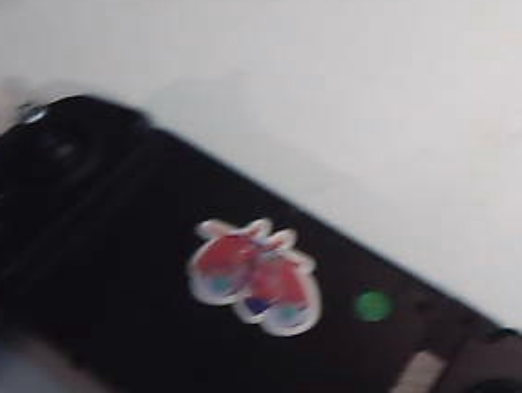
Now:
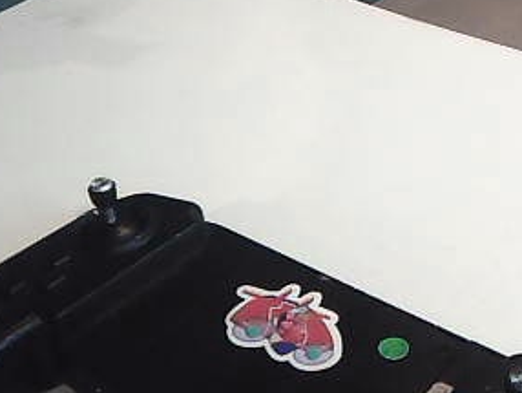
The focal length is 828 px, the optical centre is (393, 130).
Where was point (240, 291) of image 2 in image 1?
[201, 228]
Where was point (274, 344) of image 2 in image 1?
[244, 300]
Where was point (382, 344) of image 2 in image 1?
[362, 300]
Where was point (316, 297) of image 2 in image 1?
[287, 237]
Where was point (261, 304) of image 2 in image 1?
[227, 246]
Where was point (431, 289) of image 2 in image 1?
[406, 201]
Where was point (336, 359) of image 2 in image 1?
[313, 320]
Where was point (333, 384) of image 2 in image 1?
[312, 356]
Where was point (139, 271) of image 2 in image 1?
[87, 208]
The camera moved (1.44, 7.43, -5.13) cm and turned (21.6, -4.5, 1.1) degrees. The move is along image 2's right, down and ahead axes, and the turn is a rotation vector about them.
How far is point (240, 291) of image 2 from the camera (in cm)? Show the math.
Match in image 1: (201, 228)
Lens distortion: small
Without the rotation = (201, 228) rotated by (-21.6, 4.5, -1.1) degrees = (255, 576)
Shift in y = 576 - 291 = 285 px
Pixels from centre = 576 - 130 = 446 px
Depth = (focal length * move down - pixels from centre * move ahead) / shift = (828 * 7.43 - 446 * (-5.13)) / 285 = (6152.04 - (-2287.98)) / 285 = 8440.02 / 285 = 29.6 cm
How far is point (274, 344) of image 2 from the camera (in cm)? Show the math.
Match in image 1: (244, 300)
Lens distortion: small
Without the rotation = (244, 300) rotated by (-21.6, 4.5, -1.1) degrees = (299, 670)
Shift in y = 670 - 344 = 326 px
Pixels from centre = 670 - 130 = 540 px
Depth = (focal length * move down - pixels from centre * move ahead) / shift = (828 * 7.43 - 540 * (-5.13)) / 326 = (6152.04 - (-2770.2)) / 326 = 8922.24 / 326 = 27.4 cm
